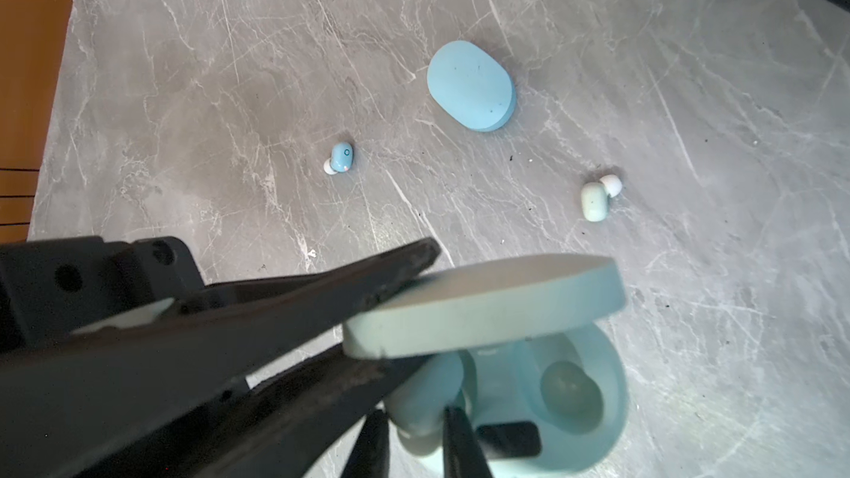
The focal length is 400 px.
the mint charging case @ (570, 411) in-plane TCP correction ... 39 millimeters to the right; 0 millimeters up.
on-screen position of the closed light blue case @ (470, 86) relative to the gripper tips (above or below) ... Above.
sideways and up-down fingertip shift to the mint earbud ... 3 millimeters to the right; 8 millimeters up.
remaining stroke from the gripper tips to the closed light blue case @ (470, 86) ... 187 millimeters.
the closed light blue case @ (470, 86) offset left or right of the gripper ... 36 millimeters to the right.
